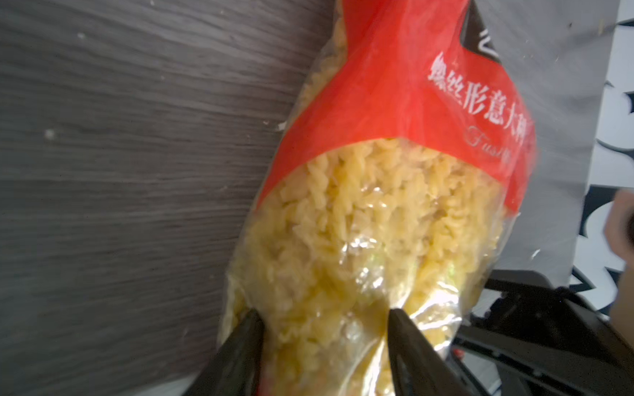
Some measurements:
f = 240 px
### What's nearer the camera in this picture, the point at (187, 39) or the point at (557, 233)?
the point at (187, 39)

### How far is the point at (219, 260) from me, looking through this camera in centimetres?
10.2 centimetres

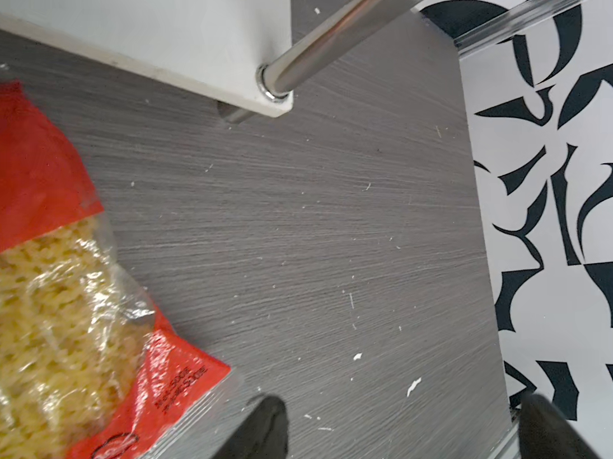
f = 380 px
### What's nearer the camera in this picture, the point at (279, 372) or the point at (26, 226)?
the point at (26, 226)

### How far is the point at (8, 242) from me, looking through this camera in centimetres?
22.6 centimetres

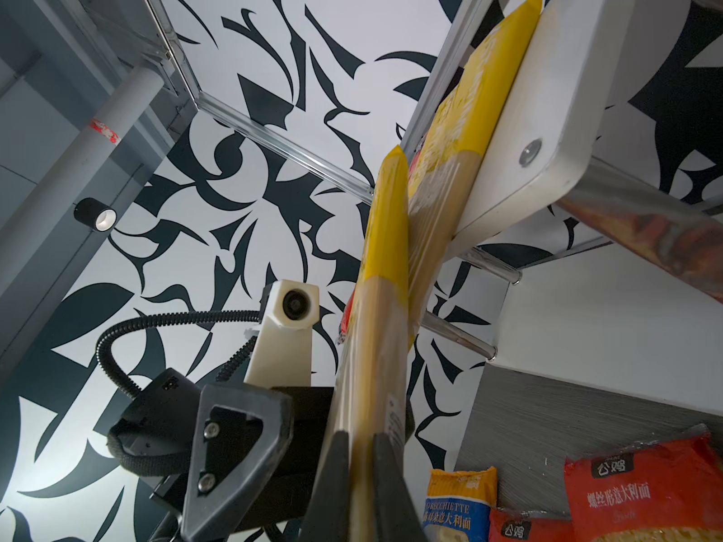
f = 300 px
### What's nearer the camera in this picture, the point at (160, 311) or the point at (273, 173)?
the point at (160, 311)

### How far is the point at (376, 144) from me, looking through this camera in centimetres?
66.9 centimetres

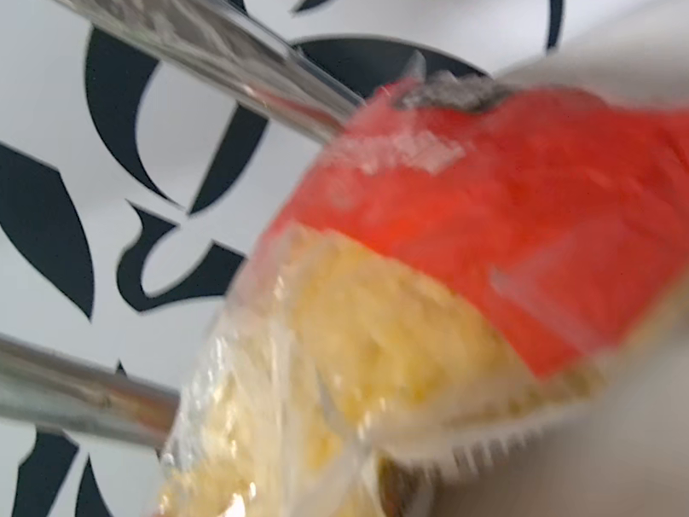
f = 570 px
### How far is the point at (320, 103) from me, looking through this camera in centimetres?
31.2 centimetres

